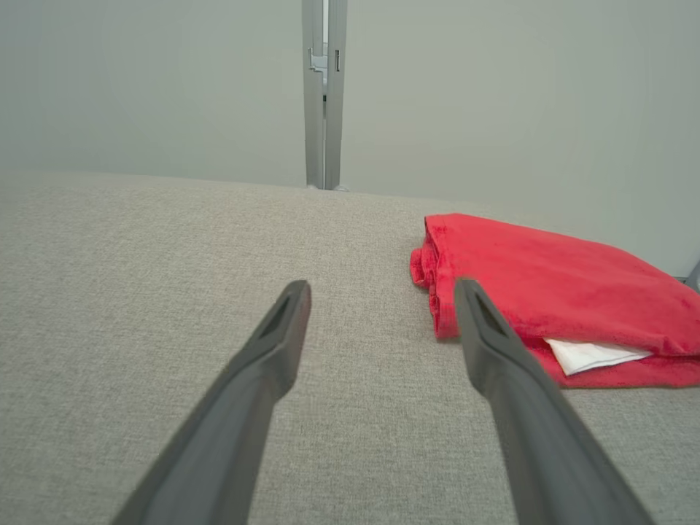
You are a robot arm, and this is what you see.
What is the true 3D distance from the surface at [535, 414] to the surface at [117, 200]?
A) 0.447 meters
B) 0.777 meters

A

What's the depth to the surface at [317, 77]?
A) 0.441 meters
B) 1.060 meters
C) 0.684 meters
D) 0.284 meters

C

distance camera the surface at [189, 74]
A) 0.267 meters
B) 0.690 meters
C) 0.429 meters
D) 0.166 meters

B

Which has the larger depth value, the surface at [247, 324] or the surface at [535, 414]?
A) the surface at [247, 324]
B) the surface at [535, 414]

A

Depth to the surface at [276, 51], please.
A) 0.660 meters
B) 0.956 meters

A

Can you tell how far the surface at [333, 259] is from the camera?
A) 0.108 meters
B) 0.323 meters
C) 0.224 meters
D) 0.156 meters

B

